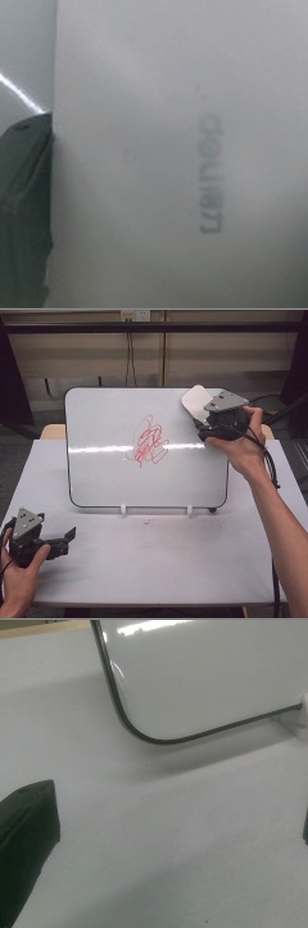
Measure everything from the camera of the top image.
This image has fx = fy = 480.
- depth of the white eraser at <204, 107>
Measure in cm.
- I'd estimate 8.9cm.
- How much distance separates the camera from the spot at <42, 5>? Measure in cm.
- It's 13.8cm away.
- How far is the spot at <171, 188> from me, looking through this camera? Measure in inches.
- It's about 3.5in away.
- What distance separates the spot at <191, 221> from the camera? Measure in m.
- Roughly 0.088m.
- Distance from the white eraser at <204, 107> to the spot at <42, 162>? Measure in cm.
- Approximately 3.1cm.
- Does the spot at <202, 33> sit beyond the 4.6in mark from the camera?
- No.
